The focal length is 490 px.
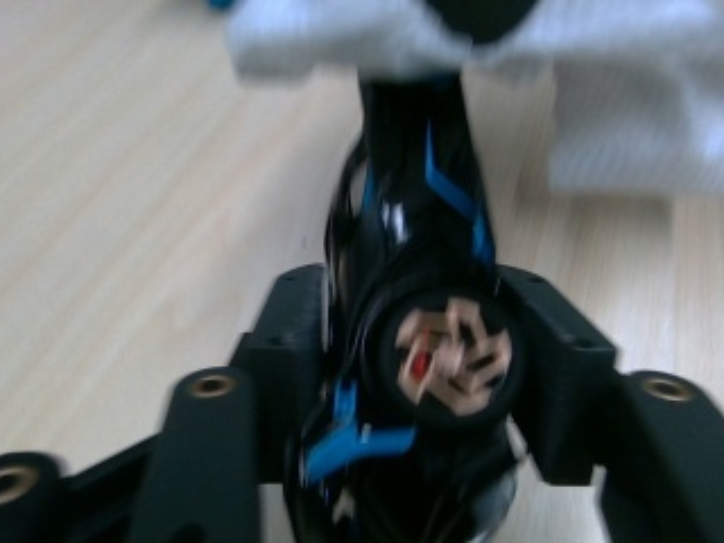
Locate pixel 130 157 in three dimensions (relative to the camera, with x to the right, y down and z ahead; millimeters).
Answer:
(-100, -49, 211)

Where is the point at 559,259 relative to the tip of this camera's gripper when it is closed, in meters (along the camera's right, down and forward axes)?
(0.054, -0.012, 0.044)

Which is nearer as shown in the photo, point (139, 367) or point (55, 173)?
point (139, 367)

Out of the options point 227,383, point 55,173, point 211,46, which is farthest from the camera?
point 211,46

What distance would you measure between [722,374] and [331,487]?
11.6cm

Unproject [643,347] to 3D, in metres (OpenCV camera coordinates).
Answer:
(0.079, 0.021, 0.137)

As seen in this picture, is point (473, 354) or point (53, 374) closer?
point (473, 354)

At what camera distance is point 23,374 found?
0.508 ft

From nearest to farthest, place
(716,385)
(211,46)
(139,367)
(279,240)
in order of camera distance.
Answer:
(716,385) < (139,367) < (279,240) < (211,46)

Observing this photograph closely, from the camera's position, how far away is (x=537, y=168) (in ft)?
0.59

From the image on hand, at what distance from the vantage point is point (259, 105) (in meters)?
0.22

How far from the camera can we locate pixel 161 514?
4.7 centimetres

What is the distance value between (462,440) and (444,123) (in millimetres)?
58

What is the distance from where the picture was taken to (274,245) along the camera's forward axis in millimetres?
174

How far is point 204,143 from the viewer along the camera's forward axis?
0.21 meters

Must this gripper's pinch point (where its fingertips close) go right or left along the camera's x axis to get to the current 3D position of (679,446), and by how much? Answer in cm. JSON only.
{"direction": "right", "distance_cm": 2.6}

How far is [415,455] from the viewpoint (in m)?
0.07

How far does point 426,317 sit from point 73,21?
0.32m

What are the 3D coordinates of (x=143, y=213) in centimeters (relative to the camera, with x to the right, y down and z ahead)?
(-8.4, -2.2, 19.0)

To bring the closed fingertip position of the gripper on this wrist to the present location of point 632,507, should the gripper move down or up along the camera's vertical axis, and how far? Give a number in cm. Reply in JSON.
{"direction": "down", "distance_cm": 2.1}

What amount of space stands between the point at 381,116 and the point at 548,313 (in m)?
0.05

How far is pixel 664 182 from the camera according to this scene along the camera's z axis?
13.8 cm

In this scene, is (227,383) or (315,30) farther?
(315,30)

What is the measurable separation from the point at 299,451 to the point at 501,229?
11.6 centimetres

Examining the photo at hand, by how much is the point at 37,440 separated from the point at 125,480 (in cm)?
10.4

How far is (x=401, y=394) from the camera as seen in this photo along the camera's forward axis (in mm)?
70

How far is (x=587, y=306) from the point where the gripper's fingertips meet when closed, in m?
0.07
